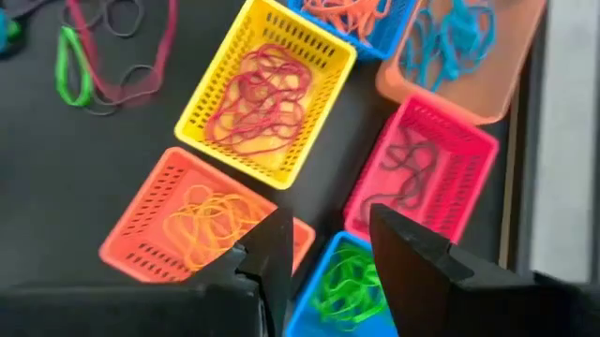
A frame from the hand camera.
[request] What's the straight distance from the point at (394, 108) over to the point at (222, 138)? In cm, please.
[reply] about 20.0 cm
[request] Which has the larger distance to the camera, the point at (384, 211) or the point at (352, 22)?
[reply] the point at (352, 22)
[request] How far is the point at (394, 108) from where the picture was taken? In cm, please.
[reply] about 35.9 cm
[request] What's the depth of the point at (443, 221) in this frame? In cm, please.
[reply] about 32.7 cm
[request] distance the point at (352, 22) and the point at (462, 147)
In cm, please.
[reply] about 18.6 cm
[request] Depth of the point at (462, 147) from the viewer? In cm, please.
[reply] about 34.2 cm
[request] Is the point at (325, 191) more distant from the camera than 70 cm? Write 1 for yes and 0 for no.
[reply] 0
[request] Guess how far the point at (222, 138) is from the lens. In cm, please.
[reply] about 31.3 cm
